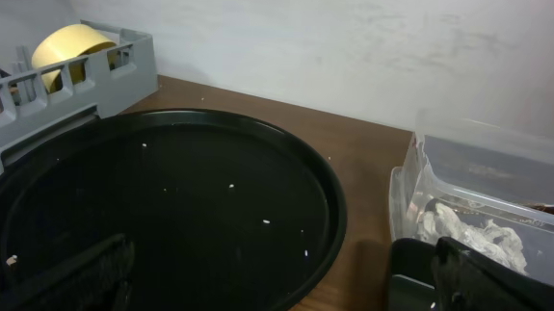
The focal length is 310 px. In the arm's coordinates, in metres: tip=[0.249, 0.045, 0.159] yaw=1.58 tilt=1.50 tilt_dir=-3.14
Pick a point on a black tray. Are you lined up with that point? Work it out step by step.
Black tray: at (197, 180)
Where the gripper would land if lowered vertically: below the image
Error right in the image: about -0.084 m
Error up in the image: about 0.244 m
Image right, in the arm's axes = (cos(yaw), sin(yaw)) = (cos(1.58), sin(1.58)) = (-0.009, 1.000)
Image up, in the arm's axes = (-sin(yaw), cos(yaw)) = (-1.000, -0.009)
Move = error right * image right + error up * image up = -0.084 * (-0.009, 1.000) + 0.244 * (-1.000, -0.009) = (-0.243, -0.086) m
Goal = tip + move = (0.249, 0.045) + (-0.243, -0.086) = (0.006, -0.041) m
Distance to move = sqrt((-0.243)^2 + (-0.086)^2) = 0.258 m
Lined up (within 0.02 m)? 0.258 >= 0.02, so no
